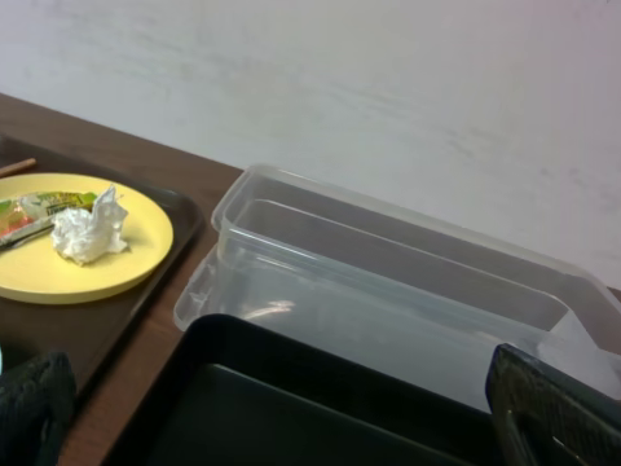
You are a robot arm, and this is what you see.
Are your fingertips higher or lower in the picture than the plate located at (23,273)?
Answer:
lower
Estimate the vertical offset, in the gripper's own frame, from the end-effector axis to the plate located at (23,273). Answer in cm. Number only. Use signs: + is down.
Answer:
9.3
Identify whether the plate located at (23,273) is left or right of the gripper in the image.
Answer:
left
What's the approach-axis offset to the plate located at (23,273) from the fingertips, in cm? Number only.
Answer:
20.7
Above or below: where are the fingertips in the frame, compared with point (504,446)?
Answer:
above
